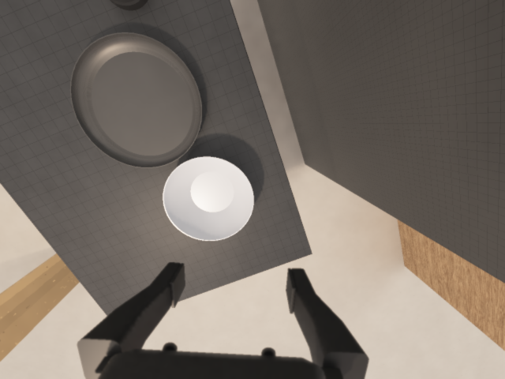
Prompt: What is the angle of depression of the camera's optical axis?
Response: 72 degrees

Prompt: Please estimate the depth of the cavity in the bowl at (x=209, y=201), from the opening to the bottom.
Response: 2.4 in

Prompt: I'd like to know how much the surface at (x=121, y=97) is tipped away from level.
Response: 0 degrees

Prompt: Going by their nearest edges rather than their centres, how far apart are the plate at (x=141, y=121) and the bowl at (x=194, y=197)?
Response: 1.0 in

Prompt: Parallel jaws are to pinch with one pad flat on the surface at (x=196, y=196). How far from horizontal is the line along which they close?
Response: 89 degrees

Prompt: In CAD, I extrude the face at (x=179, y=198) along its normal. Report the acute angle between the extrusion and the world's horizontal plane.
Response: 38 degrees

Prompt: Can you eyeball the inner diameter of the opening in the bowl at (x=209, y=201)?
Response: 7.4 in

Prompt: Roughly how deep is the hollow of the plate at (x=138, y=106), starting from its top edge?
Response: 0.9 in

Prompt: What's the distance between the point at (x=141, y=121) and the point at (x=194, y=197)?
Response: 7.8 in

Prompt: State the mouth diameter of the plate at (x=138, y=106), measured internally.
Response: 9.7 in

